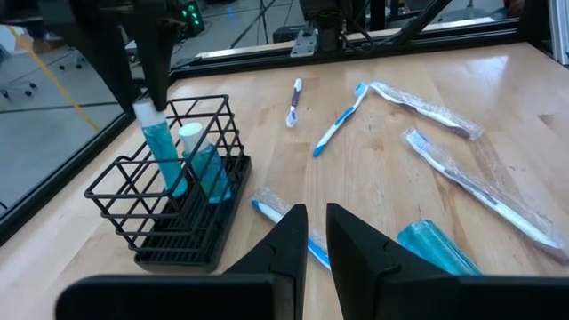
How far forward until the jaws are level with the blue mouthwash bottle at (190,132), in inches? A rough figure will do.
6 inches
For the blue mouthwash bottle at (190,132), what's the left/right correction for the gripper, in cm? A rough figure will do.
Left 10 centimeters
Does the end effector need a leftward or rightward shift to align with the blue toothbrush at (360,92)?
Right
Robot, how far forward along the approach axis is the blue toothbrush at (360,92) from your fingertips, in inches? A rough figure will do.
15 inches
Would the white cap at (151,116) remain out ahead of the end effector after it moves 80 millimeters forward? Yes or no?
Yes
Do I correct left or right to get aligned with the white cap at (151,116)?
Left
